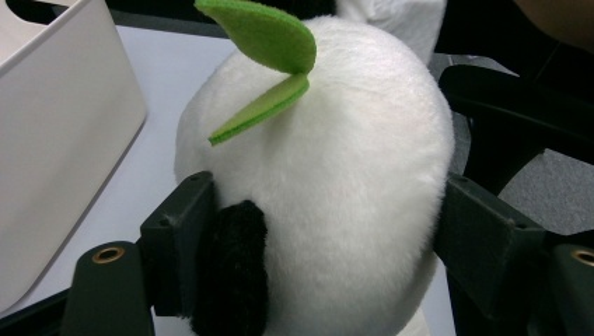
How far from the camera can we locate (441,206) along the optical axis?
0.079 meters

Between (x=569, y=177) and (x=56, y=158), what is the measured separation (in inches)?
62.90

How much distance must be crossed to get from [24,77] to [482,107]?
426 mm

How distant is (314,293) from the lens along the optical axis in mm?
68

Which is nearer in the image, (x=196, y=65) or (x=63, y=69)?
(x=63, y=69)

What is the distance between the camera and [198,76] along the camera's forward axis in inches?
15.63

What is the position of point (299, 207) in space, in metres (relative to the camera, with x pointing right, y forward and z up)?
(0.000, 0.071, -0.009)

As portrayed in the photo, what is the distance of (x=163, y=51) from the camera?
1.382ft

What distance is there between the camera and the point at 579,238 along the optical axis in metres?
0.346

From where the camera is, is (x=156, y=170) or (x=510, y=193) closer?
(x=156, y=170)

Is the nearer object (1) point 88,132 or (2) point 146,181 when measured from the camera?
(1) point 88,132

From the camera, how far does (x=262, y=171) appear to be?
0.252 feet

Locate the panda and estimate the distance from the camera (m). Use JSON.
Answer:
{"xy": [329, 195], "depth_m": 0.069}

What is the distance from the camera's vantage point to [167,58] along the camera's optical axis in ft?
1.355

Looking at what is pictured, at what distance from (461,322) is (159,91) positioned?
0.443 metres

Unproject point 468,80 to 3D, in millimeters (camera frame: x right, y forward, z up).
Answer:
(217, 383, 111)

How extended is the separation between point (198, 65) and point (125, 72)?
0.439 feet

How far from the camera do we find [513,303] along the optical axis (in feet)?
0.199
